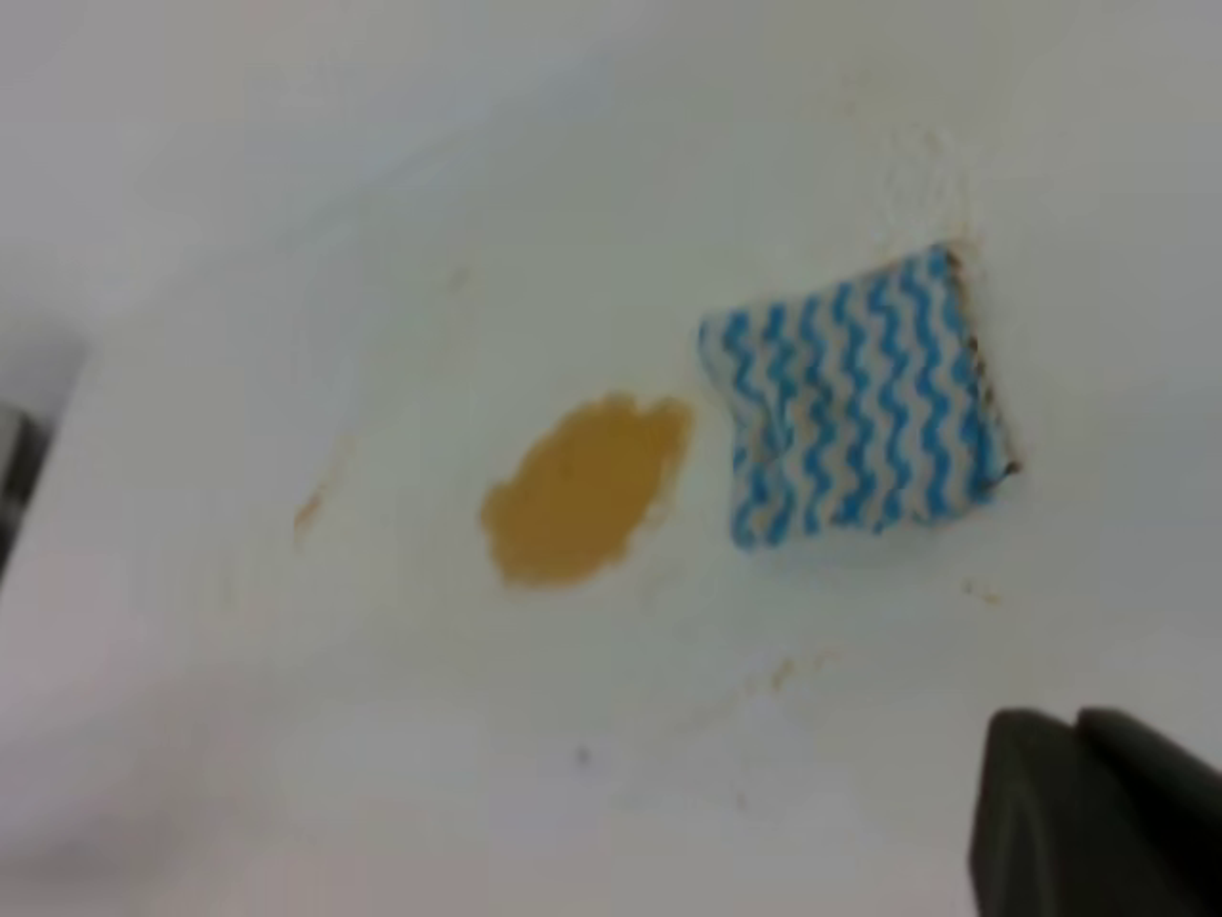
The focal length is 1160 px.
> Turn the photo upside down with a half-turn. Is the stain at [583, 490] then to the left or right of the rag at [863, 405]?
right
> Looking through the back of a transparency of this image, is the rag at [863, 405] on the left or right of the stain at [583, 490]?
left
